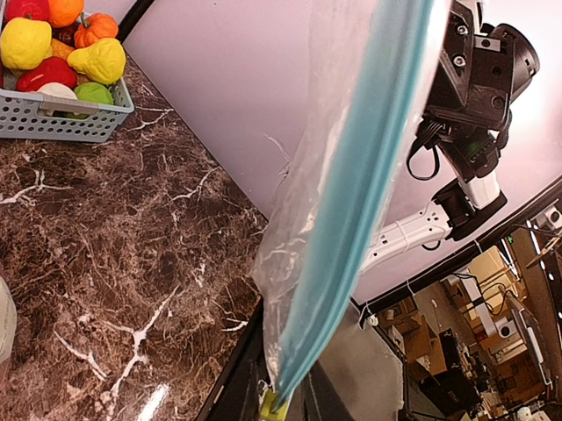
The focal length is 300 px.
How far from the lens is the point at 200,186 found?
0.55 m

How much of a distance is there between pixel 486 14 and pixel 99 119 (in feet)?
2.48

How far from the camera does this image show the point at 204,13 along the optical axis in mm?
608

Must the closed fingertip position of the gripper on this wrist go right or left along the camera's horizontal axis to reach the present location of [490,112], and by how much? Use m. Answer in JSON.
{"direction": "right", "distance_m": 0.123}

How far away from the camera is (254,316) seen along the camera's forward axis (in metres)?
0.46

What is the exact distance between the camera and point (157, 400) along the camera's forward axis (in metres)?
0.26

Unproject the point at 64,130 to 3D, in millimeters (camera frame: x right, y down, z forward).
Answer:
(-284, -111, 331)

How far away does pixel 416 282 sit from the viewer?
69.0cm

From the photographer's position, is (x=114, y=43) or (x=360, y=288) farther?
(x=360, y=288)

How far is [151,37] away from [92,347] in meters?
0.75

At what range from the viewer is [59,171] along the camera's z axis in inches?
12.79

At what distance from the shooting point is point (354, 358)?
607 millimetres

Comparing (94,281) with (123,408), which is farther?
(94,281)

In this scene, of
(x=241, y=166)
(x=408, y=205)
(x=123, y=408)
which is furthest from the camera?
(x=241, y=166)

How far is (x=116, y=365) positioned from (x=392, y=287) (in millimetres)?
668

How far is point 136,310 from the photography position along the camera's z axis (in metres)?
0.32

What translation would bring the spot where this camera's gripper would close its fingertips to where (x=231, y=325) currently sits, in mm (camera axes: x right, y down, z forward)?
(-64, 112, 322)

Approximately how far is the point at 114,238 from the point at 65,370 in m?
0.18

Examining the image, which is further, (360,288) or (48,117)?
(360,288)

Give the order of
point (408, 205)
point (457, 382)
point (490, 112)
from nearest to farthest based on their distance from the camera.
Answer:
point (490, 112) → point (408, 205) → point (457, 382)

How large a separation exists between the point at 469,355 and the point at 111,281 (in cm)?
416.5

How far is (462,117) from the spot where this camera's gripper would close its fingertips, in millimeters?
163

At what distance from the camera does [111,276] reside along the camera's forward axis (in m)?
0.31

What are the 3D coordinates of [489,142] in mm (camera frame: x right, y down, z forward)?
(213, -68, 239)

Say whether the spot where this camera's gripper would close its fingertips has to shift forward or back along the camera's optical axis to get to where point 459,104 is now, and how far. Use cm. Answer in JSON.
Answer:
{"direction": "forward", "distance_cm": 4.6}

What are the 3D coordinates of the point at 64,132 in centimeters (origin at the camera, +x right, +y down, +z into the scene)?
(-28.6, -10.9, 33.4)

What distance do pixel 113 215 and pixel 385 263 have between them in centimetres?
61.5
